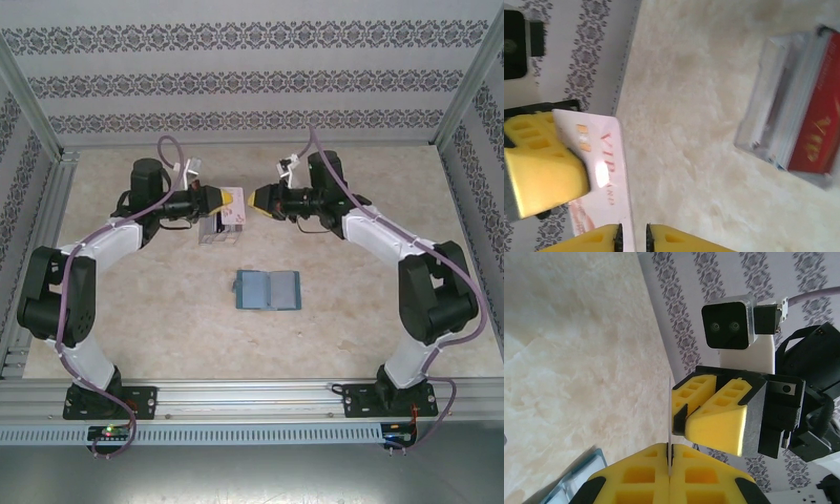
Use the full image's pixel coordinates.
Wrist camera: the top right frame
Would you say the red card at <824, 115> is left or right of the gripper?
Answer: Right, I think.
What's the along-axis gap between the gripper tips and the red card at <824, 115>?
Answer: 9.0 centimetres ahead.
